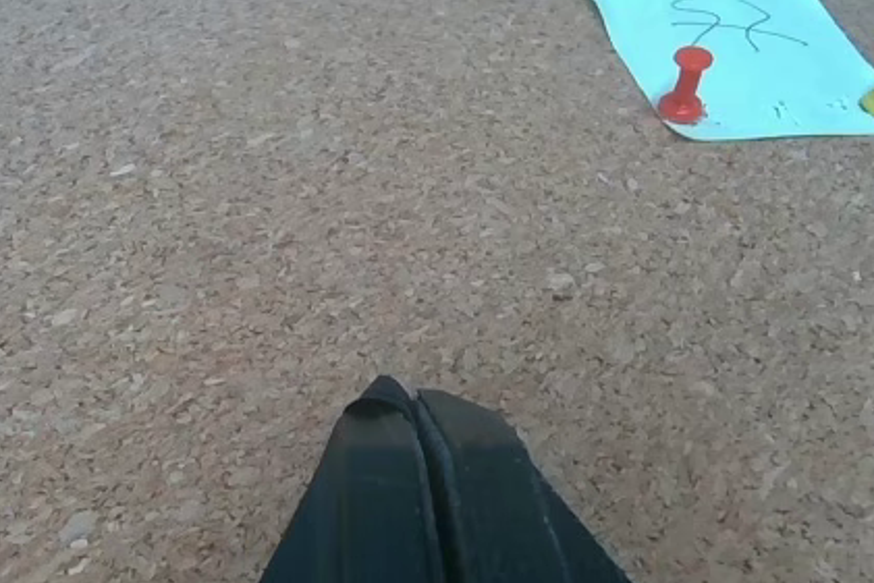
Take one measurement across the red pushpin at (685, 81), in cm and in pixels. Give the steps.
Real size ≈ 1.4 cm
Endpoints: (679, 124), (691, 46)
Size in the image = √((691 - 679)² + (124 - 46)²) = 79 px
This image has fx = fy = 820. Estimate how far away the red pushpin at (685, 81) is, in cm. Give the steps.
Depth = focal length · real size / size in the image = 820 · 1.4 / 79 = 14.5 cm
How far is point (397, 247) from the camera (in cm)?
13.2
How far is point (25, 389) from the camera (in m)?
0.112
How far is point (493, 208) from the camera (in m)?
0.140
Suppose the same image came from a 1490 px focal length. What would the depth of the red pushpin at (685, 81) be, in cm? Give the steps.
Depth = focal length · real size / size in the image = 1490 · 1.4 / 79 = 26.4 cm
